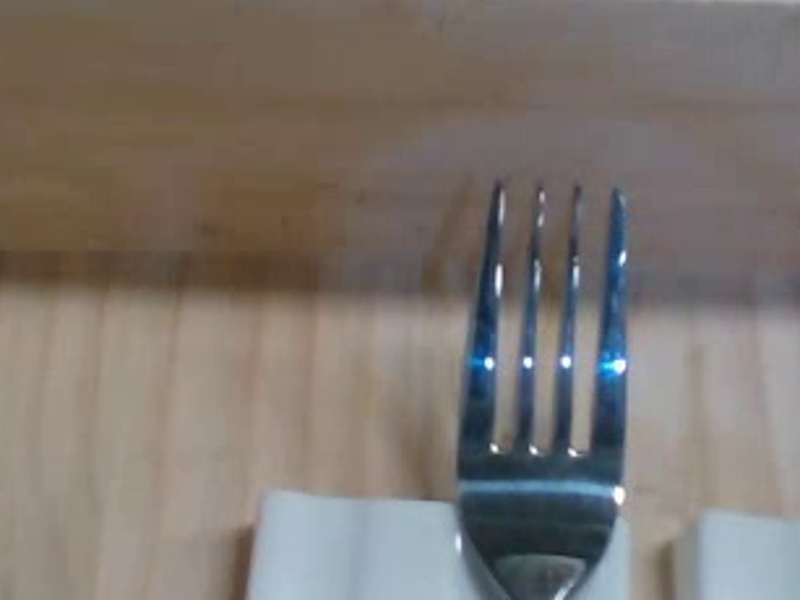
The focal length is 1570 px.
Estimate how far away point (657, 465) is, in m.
0.331
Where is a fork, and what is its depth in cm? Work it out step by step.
Location: (538, 507)
Edges: (462, 532), (608, 535)
Span in pixels = √((608 − 462)² + (535 − 532)²) = 146 px
Physical span ≈ 2.8 cm
Distance = focal length × physical span ÷ span in pixels = 1570 × 2.8 ÷ 146 = 30.1 cm
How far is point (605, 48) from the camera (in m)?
0.289
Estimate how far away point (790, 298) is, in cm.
35.1
